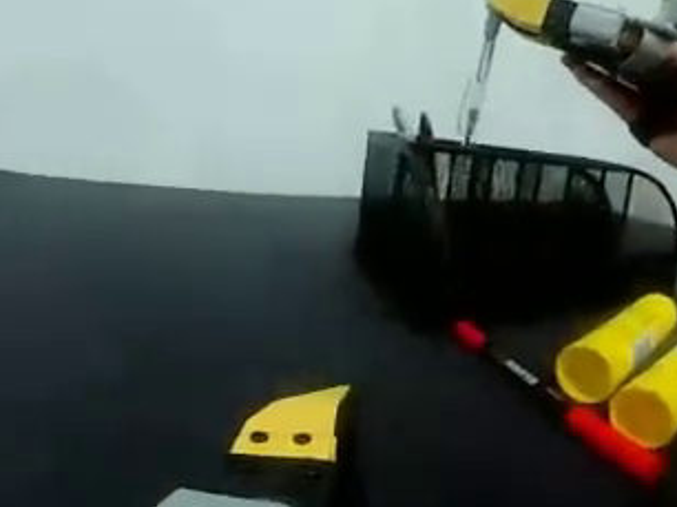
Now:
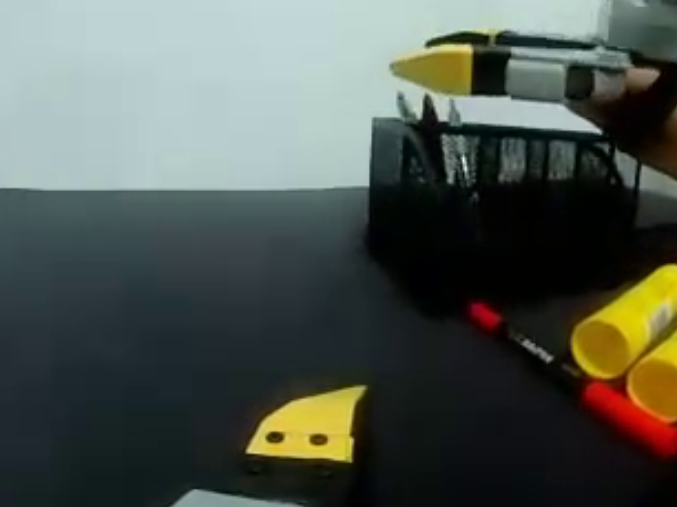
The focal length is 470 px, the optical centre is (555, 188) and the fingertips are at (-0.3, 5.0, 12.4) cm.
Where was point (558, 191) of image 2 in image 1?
[547, 213]
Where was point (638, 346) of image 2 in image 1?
[621, 373]
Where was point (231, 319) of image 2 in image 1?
[217, 319]
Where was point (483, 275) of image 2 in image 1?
[469, 293]
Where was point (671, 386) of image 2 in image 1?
[652, 413]
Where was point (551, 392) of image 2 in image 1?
[535, 414]
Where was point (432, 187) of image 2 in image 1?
[424, 201]
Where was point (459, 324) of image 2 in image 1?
[444, 341]
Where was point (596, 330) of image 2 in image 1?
[580, 356]
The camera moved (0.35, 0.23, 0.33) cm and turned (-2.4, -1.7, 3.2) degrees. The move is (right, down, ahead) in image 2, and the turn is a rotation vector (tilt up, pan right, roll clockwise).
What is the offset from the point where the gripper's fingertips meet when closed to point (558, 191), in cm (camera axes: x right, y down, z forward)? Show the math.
In image 1: (547, 213)
Lens distortion: small
With the camera's turn undone = (547, 213) rotated by (2.4, 1.7, -3.2) degrees = (562, 193)
Parallax in x = 562 - 558 = 4 px, too small to triangulate
Depth ≈ 37.0 cm
Right of the camera = (x - centre x) × depth / focal length = (558 - 555) × 37.0 / 470 = 0.2 cm
Down from the camera = (y - centre y) × depth / focal length = (191 - 188) × 37.0 / 470 = 0.2 cm
From the fingertips = (right, down, depth) - fingertips = (0.2, 0.2, 37.0) - (-0.3, 5.0, 12.4) = (0.5, -4.8, 24.6) cm
Between the fingers? no
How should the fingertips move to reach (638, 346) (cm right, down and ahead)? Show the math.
In image 1: (621, 373)
Lens distortion: small
With the camera's turn undone = (621, 373) rotated by (2.4, 1.7, -3.2) degrees = (644, 347)
Parallax in x = 644 - 638 = 6 px, too small to triangulate
Depth ≈ 19.7 cm
Right of the camera ≈ 3.6 cm
Down from the camera ≈ 7.0 cm
From the fingertips = (right, down, depth) - fingertips = (3.6, 7.0, 19.7) - (-0.3, 5.0, 12.4) = (3.9, 2.0, 7.3) cm
Between the fingers? no
